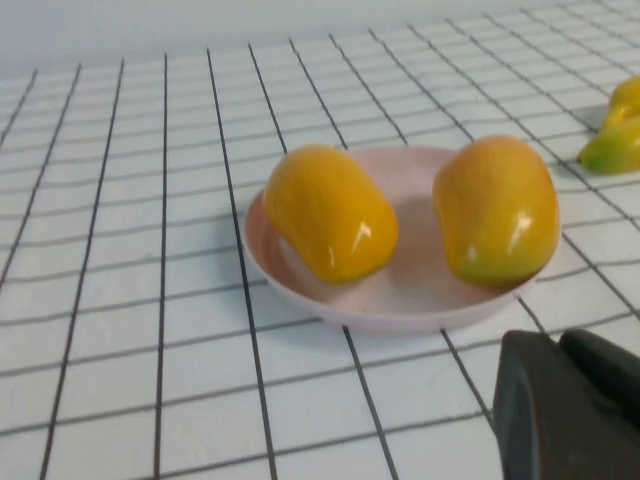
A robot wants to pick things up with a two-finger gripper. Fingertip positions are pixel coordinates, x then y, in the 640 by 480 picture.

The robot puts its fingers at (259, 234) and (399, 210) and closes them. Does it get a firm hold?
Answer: Yes

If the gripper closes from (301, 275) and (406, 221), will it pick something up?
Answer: Yes

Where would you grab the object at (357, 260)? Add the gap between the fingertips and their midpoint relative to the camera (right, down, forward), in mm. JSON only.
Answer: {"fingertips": [[269, 246], [391, 199]], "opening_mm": 81, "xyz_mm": [10, -15, 348]}

